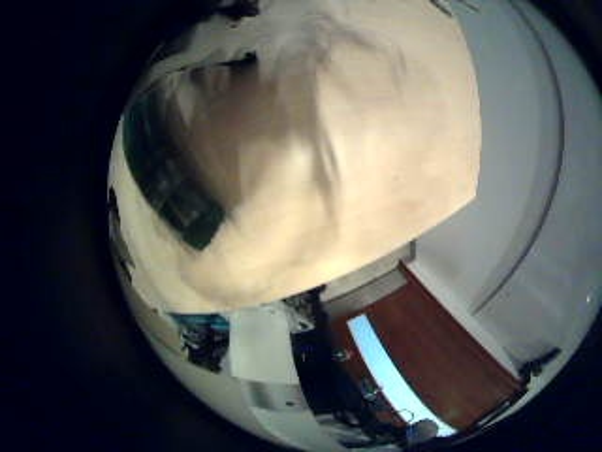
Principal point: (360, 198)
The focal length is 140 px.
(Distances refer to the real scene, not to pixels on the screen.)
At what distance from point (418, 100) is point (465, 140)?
84 mm

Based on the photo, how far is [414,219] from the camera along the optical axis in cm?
13.8

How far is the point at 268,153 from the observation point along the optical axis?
0.068m

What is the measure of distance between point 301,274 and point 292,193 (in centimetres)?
7.4

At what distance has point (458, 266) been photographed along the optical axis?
77.3 cm

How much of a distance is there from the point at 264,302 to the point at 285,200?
0.116m

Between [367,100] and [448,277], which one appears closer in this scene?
[367,100]

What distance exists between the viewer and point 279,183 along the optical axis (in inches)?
3.03

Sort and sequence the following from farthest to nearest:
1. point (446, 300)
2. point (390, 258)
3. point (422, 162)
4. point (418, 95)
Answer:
point (390, 258) > point (446, 300) > point (422, 162) > point (418, 95)

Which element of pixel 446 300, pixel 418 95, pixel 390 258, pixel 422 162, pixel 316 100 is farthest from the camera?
pixel 390 258

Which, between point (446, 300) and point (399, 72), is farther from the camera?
point (446, 300)

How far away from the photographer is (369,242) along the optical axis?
0.124 meters

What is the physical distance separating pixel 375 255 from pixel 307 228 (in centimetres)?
7.4

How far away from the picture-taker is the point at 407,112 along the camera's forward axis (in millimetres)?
91

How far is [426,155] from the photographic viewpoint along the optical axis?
0.372 feet

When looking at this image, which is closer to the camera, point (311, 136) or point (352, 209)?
point (311, 136)

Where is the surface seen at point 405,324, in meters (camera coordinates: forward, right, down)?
(0.878, 0.368, 1.034)

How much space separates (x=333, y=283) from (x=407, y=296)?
0.661 metres

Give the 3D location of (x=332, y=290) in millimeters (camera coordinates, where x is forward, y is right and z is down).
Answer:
(1119, -258, 828)

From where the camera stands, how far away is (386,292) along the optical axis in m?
1.156

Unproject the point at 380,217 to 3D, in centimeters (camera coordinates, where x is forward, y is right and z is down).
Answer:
(11.8, 1.7, 1.6)

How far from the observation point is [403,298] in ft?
3.486
